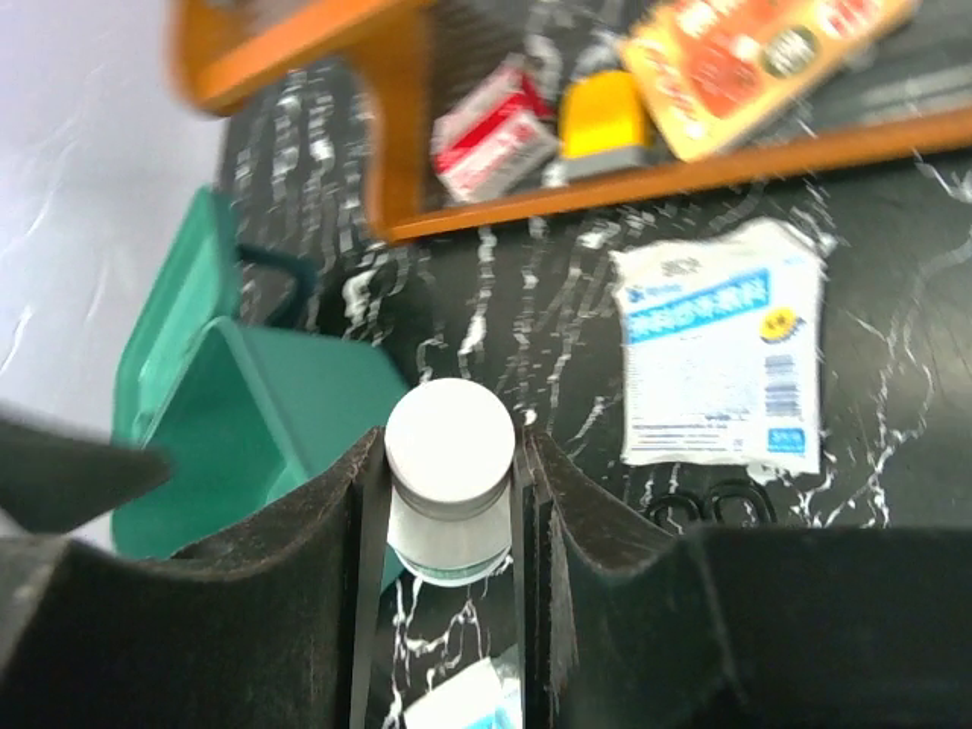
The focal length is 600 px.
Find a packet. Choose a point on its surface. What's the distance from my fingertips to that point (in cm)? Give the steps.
Where the fingertips would meet: pixel (454, 437), depth ≈ 14.9 cm
Packet: pixel (720, 315), depth ≈ 27.6 cm
Ahead = object depth - fingertip depth = 27.6 - 14.9 = 12.7 cm
Right of the fingertips ≈ 11.6 cm
Down from the fingertips ≈ -4.2 cm
Distance = sqrt(ahead^2 + right^2 + down^2) = sqrt(12.7^2 + 11.6^2 + (-4.2)^2) = 17.7 cm
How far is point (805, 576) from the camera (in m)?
0.03
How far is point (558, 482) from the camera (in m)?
0.10
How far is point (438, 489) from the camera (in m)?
0.13
